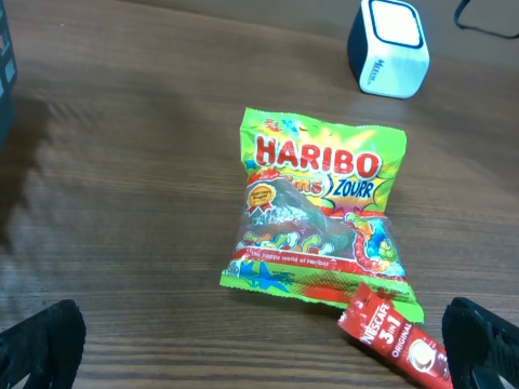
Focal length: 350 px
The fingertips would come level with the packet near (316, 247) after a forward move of 13.0 centimeters.
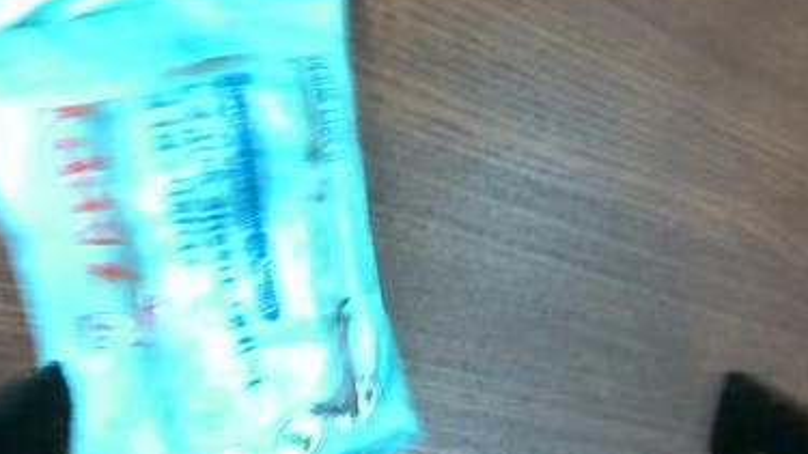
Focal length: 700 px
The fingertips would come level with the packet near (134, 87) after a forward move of 3.9 centimeters.
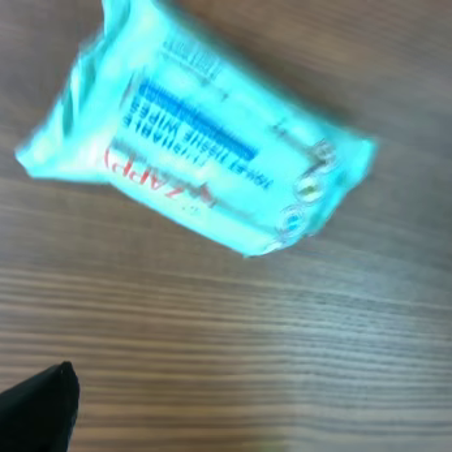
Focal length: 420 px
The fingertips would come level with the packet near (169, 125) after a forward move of 7.5 centimeters.
